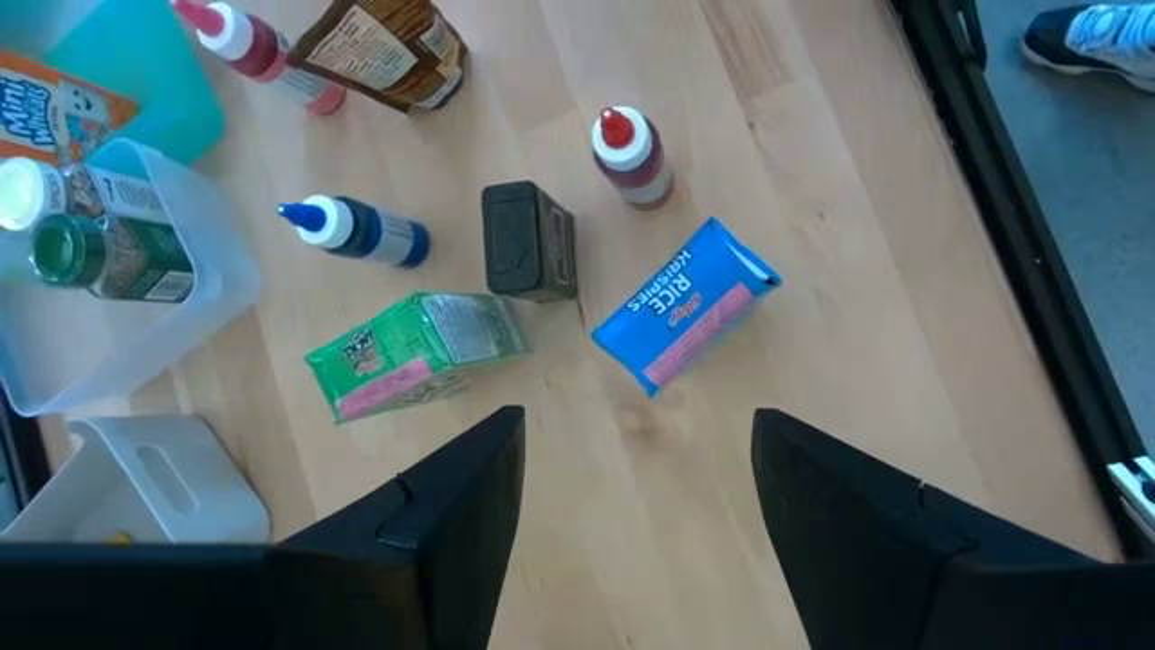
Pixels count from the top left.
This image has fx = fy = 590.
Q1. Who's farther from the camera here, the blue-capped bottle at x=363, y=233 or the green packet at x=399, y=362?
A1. the blue-capped bottle

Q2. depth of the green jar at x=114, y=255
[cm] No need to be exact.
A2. about 36 cm

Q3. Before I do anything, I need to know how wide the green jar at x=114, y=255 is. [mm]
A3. about 52 mm

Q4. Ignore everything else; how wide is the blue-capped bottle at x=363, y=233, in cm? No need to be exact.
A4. about 3 cm

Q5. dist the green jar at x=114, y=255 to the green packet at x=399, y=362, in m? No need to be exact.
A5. about 0.23 m

